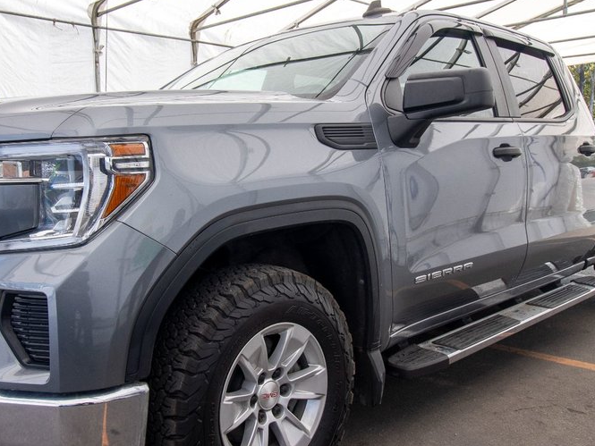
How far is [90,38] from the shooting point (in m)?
8.03

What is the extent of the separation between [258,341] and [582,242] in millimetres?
2731

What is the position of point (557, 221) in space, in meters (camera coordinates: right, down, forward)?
(1.48, 0.00, 3.63)

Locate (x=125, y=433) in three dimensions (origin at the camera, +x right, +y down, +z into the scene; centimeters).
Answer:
(-48, 59, 166)

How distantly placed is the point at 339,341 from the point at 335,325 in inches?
2.8

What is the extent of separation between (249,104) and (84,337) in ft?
3.17

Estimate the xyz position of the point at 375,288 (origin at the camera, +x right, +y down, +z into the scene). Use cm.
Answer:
(30, 26, 241)

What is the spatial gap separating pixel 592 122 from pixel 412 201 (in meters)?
2.33

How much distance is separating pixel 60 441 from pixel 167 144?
88cm

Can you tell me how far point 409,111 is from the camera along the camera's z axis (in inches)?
98.6

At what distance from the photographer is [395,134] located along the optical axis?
2.52m

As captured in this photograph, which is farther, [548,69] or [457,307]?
[548,69]

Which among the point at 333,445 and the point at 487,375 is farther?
the point at 487,375

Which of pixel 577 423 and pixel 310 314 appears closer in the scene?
pixel 310 314

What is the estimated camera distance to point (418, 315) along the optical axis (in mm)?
2737

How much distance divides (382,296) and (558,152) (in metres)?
1.80

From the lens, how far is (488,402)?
3.20m

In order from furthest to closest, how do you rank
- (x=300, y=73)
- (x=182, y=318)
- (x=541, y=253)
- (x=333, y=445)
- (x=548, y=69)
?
1. (x=548, y=69)
2. (x=541, y=253)
3. (x=300, y=73)
4. (x=333, y=445)
5. (x=182, y=318)

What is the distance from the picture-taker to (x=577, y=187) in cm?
386

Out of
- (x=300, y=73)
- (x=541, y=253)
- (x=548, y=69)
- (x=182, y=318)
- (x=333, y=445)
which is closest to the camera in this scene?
(x=182, y=318)

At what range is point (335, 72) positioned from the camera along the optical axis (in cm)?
273

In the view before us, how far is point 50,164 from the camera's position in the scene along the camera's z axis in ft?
5.58

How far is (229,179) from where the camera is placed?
6.25 feet
